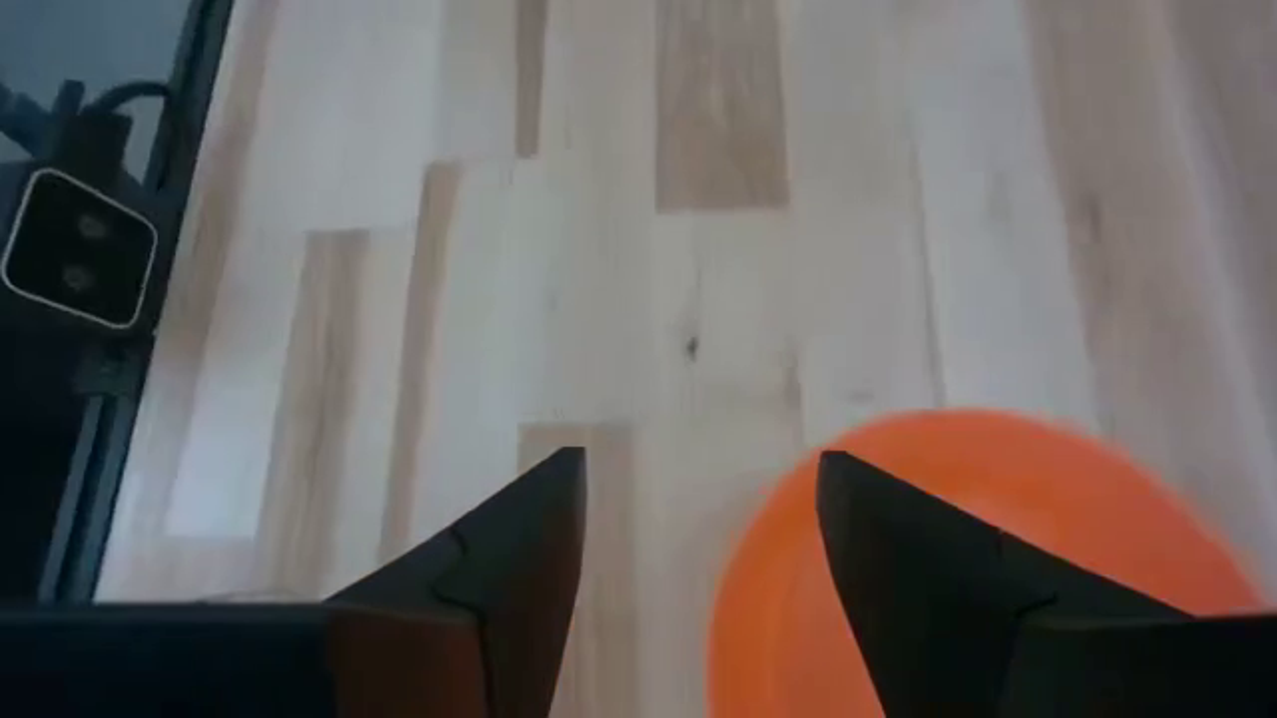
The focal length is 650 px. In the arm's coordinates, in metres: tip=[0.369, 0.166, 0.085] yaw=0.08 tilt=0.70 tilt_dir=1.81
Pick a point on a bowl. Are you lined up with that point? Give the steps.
Bowl: at (1038, 491)
Spot straight below the gripper: (715, 526)
Gap right in the picture ≈ 0.086 m
Gap up in the picture ≈ 0.006 m
Picture right, in the arm's axes = (cos(yaw), sin(yaw)) = (cos(0.08), sin(0.08)) = (0.997, 0.080)
Picture up, in the arm's axes = (-sin(yaw), cos(yaw)) = (-0.080, 0.997)
Move = gap right × picture right + gap up × picture up = 0.086 × (0.997, 0.080) + 0.006 × (-0.080, 0.997) = (0.085, 0.013) m
Target = tip + move = (0.369, 0.166) + (0.085, 0.013) = (0.454, 0.179) m
Length of the move = √(0.085² + 0.013²) = 0.086 m
Lined up (within 0.02 m)? 0.086 ≥ 0.02, so no
